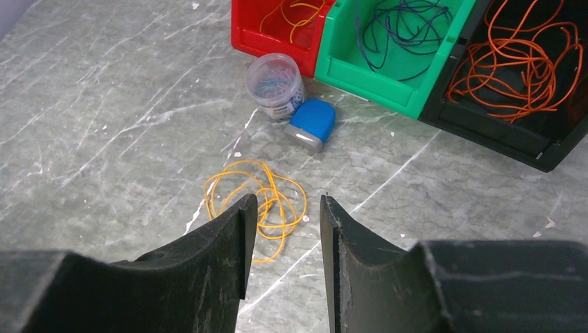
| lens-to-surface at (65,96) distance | 44.4cm |
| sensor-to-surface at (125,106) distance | 41.5cm |
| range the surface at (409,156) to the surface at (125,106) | 37.7cm |
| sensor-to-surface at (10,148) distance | 43.3cm |
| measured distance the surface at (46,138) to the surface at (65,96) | 6.8cm |
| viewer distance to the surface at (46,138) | 42.5cm |
